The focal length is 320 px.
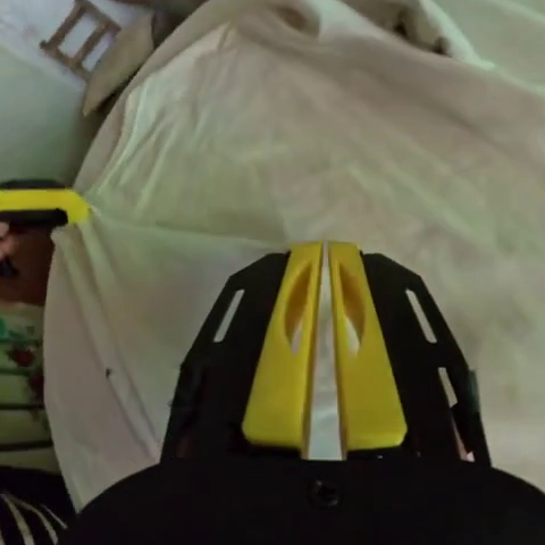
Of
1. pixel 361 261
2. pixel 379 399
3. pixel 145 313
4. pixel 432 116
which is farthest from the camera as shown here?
pixel 145 313

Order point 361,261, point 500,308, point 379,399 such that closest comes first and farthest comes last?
point 379,399, point 361,261, point 500,308

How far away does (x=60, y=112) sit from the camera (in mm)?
1349

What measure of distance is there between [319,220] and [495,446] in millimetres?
160

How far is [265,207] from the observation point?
0.708ft

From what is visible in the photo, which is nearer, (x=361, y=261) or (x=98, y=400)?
(x=361, y=261)

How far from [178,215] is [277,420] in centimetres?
22.5

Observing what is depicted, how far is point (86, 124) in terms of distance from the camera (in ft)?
4.737

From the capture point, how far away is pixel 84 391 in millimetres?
312

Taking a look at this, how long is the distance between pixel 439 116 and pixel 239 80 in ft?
0.617

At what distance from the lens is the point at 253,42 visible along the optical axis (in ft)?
0.881

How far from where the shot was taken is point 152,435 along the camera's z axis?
0.768 ft

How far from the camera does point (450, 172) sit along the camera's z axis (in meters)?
0.158

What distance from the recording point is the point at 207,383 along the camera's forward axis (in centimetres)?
7.5

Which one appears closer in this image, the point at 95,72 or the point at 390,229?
the point at 390,229

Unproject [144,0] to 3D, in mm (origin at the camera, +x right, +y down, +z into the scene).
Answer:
(-614, -1160, 1045)

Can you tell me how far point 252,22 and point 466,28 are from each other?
22.2 cm

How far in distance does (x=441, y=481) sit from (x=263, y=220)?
0.616 ft

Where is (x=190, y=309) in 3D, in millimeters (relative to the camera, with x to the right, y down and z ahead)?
(-60, 27, 231)

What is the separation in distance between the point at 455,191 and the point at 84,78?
1817 mm

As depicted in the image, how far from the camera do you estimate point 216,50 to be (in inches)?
11.75

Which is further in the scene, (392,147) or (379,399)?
(392,147)

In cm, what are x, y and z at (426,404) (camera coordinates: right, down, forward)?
(3.3, 3.0, 6.1)
